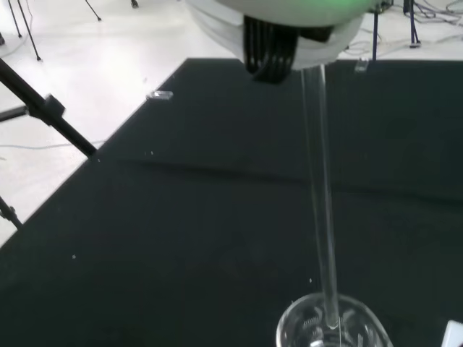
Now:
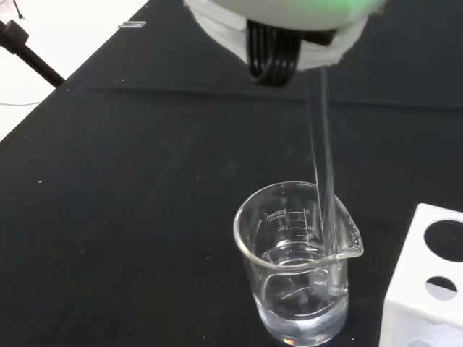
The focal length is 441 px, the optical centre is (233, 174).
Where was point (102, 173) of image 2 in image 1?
[133, 252]
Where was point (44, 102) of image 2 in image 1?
[76, 172]
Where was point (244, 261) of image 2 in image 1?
out of view
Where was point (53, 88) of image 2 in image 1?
[86, 158]
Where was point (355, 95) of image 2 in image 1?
[375, 183]
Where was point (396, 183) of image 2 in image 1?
[418, 281]
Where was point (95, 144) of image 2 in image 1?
[126, 220]
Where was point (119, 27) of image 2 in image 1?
[147, 97]
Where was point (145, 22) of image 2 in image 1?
[172, 94]
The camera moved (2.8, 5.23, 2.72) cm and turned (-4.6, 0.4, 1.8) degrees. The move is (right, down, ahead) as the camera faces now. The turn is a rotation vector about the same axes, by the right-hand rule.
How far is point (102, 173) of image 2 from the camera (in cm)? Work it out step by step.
Same point in image 1: (133, 252)
Lens distortion: small
Without the rotation = (133, 252) rotated by (4.6, -0.4, -1.8) degrees = (133, 219)
Parallax in y = 219 − 173 = 46 px
Pixels from centre = 219 − 174 = 45 px
Depth = (focal length × move down − pixels from centre × move ahead) / parallax = (441 × 5.23 − 45 × 2.72) / 46 = (2306.43 − 122.4) / 46 = 2184.03 / 46 = 47.5 cm
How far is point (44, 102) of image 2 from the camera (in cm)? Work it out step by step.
Same point in image 1: (76, 172)
Lens distortion: small
Without the rotation = (76, 172) rotated by (4.6, -0.4, -1.8) degrees = (71, 141)
Parallax in y = 141 − 102 = 39 px
Pixels from centre = 141 − 174 = -33 px
Depth = (focal length × move down − pixels from centre × move ahead) / parallax = (441 × 5.23 − (-33) × 2.72) / 39 = (2306.43 − (-89.76)) / 39 = 2396.19 / 39 = 61.4 cm
